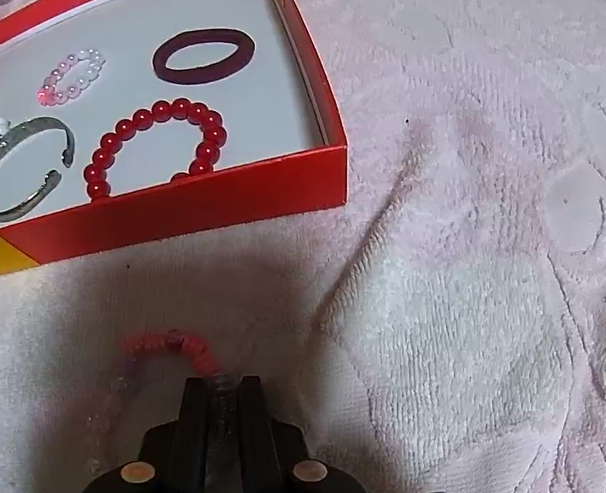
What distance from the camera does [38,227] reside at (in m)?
0.13

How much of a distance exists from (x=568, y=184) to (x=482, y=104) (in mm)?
55

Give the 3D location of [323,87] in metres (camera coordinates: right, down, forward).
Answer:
(0.009, -0.057, 0.144)

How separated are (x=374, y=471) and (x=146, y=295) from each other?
3.68 inches

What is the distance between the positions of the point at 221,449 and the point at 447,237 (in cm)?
10.0

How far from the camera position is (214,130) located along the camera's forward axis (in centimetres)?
16.4

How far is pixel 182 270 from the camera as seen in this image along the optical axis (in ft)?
0.46

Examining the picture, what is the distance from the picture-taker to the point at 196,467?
0.244 feet

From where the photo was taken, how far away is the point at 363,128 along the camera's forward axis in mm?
178

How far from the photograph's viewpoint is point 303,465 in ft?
0.26

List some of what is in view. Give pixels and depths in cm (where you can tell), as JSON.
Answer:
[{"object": "coral-and-clear bead bracelet", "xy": [171, 342]}, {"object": "tray", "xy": [143, 221], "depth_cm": 13.7}]

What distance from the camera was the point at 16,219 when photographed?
0.525ft

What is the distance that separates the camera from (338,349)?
0.12 m

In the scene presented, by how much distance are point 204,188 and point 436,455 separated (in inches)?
4.16

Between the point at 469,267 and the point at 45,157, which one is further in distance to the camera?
the point at 45,157

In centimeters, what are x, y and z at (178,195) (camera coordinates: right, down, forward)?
(-3.9, -1.7, 13.0)

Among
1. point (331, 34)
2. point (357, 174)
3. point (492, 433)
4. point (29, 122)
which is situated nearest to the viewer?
point (492, 433)
